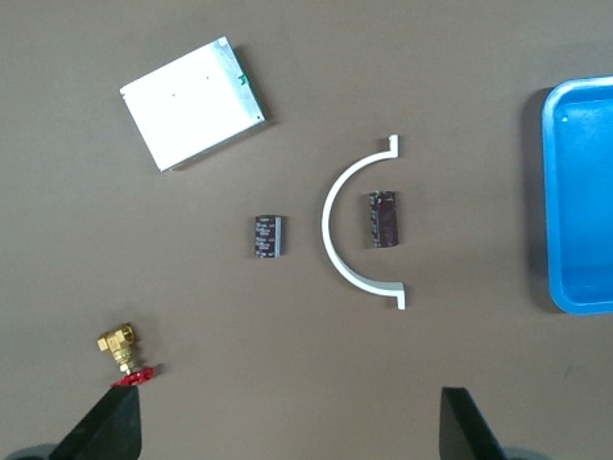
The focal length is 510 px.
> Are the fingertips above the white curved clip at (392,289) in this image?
No
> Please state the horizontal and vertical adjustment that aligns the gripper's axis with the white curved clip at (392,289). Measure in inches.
3.6 in to the right and 2.1 in down
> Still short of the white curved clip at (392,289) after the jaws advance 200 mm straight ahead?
Yes
